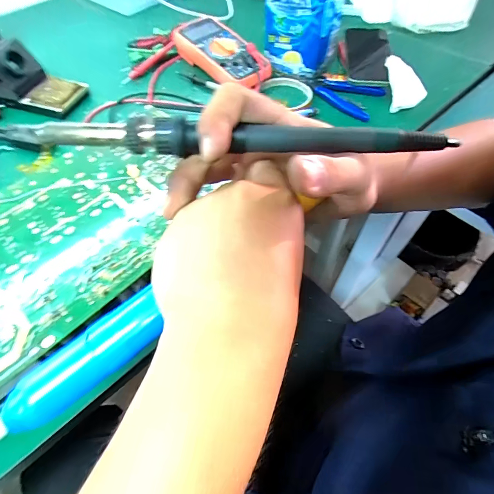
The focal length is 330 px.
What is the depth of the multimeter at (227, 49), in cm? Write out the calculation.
Edges: (173, 30), (259, 88)
Physical size ~ 16.2 cm
Size in pixels = sqrt((259 - 173)**2 + (88 - 30)**2) = 104 px
Depth = focal length * physical size / size in pixels = 330 * 16.2 / 104 = 51.4 cm
